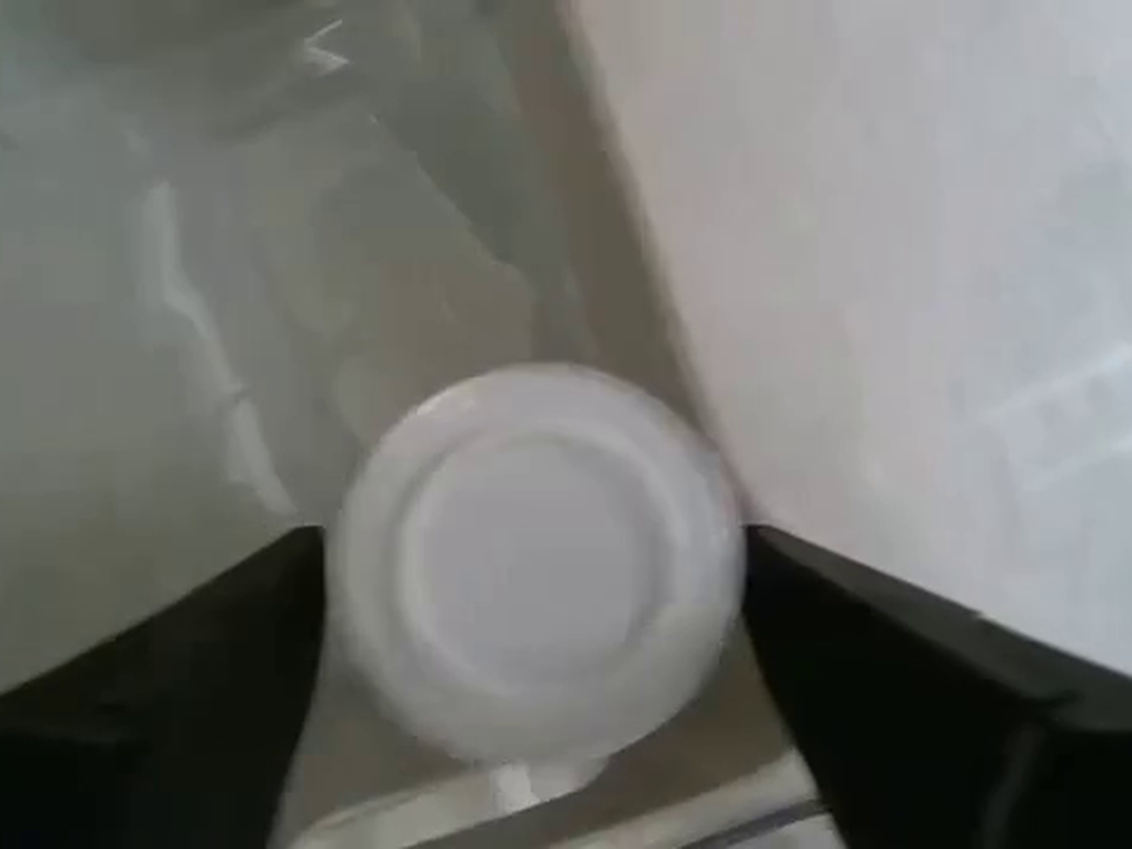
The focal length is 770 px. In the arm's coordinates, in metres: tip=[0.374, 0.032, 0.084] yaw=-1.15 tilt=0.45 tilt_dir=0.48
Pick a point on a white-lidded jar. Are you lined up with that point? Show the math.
White-lidded jar: pixel (531, 560)
Where the gripper would land: (537, 558)
Error right in the picture ≈ -0.001 m
Error up in the picture ≈ 0.002 m
Picture right, in the arm's axes = (cos(yaw), sin(yaw)) = (cos(-1.15), sin(-1.15)) = (0.408, -0.913)
Picture up, in the arm's axes = (-sin(yaw), cos(yaw)) = (0.913, 0.408)
Move = error right · picture right + error up · picture up = -0.001 · (0.408, -0.913) + 0.002 · (0.913, 0.408) = (0.001, 0.002) m
New position = tip + move = (0.374, 0.032) + (0.001, 0.002) = (0.375, 0.034) m
Distance to move = √(0.001² + 0.002²) = 0.002 m
Lined up (within 0.02 m)? 0.002 < 0.02, so yes
